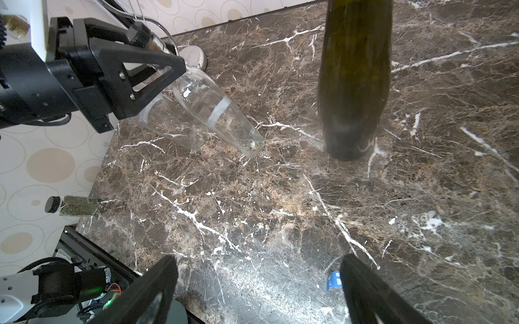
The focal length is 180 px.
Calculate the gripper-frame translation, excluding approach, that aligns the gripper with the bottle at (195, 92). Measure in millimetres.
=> left 84 millimetres, then up 57 millimetres
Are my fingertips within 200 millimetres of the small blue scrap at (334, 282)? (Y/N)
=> N
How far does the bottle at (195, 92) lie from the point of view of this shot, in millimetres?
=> 235 millimetres
